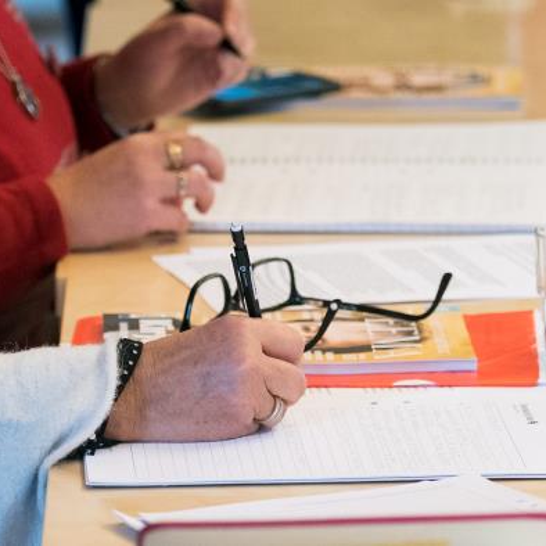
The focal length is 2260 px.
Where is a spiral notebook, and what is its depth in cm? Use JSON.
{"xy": [390, 176], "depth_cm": 177.4}
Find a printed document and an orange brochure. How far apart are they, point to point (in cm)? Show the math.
Printed document: pixel (367, 442), depth ≈ 126.7 cm
Orange brochure: pixel (488, 344), depth ≈ 140.1 cm
Gap across the image ≈ 10.0 cm
Depth gap = 140.1 - 126.7 = 13.4 cm
Straight-line distance = √(gap across the image² + depth gap²) = √(10.0² + 13.4²) = 16.7 cm
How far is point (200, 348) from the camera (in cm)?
129.7
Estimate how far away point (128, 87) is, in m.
1.977
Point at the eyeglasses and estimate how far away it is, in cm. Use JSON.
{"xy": [290, 297], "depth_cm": 145.6}
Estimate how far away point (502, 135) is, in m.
1.890
